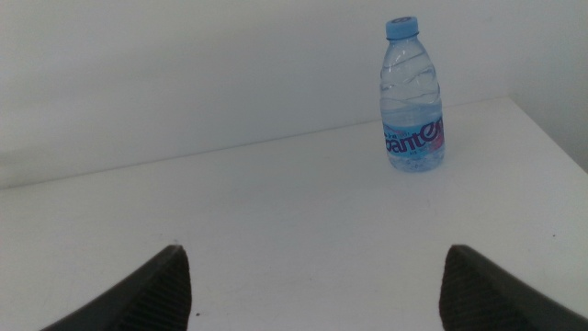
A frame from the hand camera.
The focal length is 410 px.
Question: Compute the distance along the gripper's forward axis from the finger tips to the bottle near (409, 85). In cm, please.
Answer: 33.3 cm

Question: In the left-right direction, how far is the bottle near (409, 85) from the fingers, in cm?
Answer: 11.2 cm to the right

